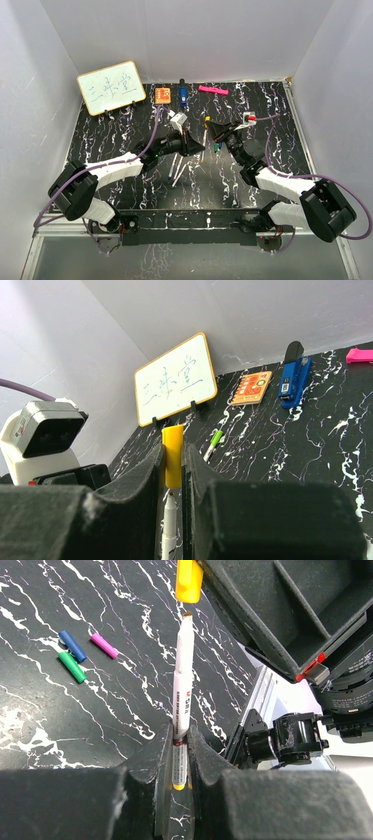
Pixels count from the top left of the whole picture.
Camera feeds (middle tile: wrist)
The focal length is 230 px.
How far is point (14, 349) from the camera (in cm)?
63.0
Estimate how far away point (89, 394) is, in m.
0.76
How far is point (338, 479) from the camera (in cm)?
30.6
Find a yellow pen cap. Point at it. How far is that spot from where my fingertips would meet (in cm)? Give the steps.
Where the fingertips would meet: at (174, 448), depth ≈ 14.9 cm
Yellow pen cap: at (172, 455), depth ≈ 14.5 cm
Forward = object depth - fingertip depth = 14.5 - 14.9 = -0.4 cm
Right of the fingertips ≈ -0.1 cm
Down from the fingertips ≈ 0.4 cm
Straight-line distance = sqrt(forward^2 + right^2 + down^2) = sqrt((-0.4)^2 + (-0.1)^2 + 0.4^2) = 0.6 cm
